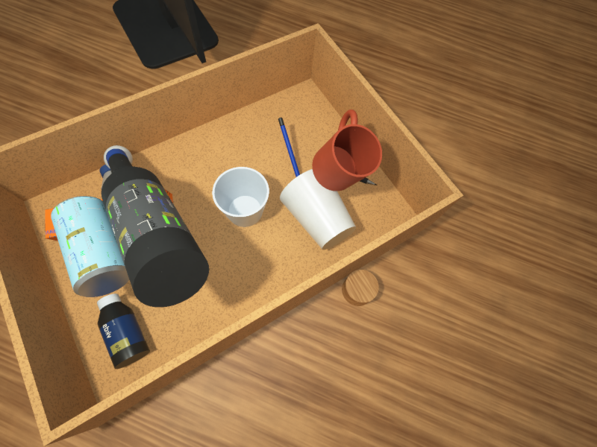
Q1. How far into the scene is the surface at (425, 142), counting from the camera?
A1. 68.8 centimetres

Q2. Quick one: depth of the surface at (446, 203)?
A2. 50.4 centimetres

Q3. Which object has the greater depth, the pen near (294, 166) or the bottle near (121, 331)?
A3. the pen

Q4. The surface at (40, 247) or the surface at (334, 267): which one is nearer the camera?
A4. the surface at (334, 267)

Q5. Camera-wise, the cup near (318, 210) or the surface at (257, 18), which is closer?
A5. the cup near (318, 210)

Q6. Depth reading at the surface at (254, 95)?
A6. 68.3 centimetres

